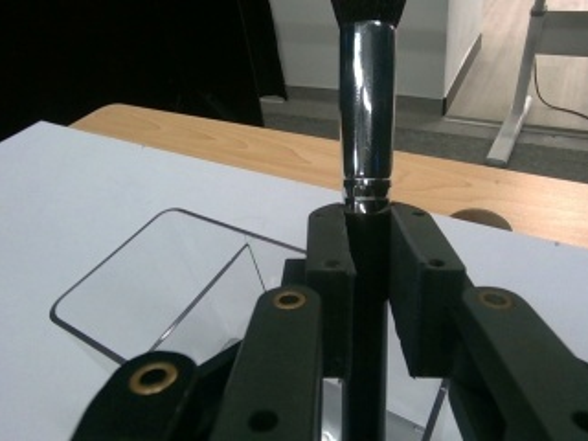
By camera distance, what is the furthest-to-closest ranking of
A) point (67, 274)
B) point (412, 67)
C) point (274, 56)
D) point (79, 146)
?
1. point (274, 56)
2. point (412, 67)
3. point (79, 146)
4. point (67, 274)

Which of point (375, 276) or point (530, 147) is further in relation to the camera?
point (530, 147)

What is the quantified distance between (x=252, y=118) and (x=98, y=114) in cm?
88.4

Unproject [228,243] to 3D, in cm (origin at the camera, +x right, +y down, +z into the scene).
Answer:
(-2.6, 0.9, 16.5)

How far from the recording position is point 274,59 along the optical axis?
72.04 inches

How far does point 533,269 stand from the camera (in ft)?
0.774

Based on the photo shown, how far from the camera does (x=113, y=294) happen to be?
0.529 feet

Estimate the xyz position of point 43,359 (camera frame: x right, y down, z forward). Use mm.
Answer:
(-152, 85, 256)

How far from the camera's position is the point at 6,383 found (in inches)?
9.78

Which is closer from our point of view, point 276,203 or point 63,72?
point 276,203

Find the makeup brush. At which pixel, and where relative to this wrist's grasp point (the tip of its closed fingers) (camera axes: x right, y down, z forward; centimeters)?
(366,118), offset (-0.2, -3.0, -1.9)

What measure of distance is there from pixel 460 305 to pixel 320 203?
0.258m

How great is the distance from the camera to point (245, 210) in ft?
1.090

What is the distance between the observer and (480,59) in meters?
2.076

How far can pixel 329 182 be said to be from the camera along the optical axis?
1.228 feet

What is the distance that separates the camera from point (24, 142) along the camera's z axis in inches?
19.43

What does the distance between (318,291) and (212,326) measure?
89 millimetres

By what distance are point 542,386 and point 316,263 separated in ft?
0.136
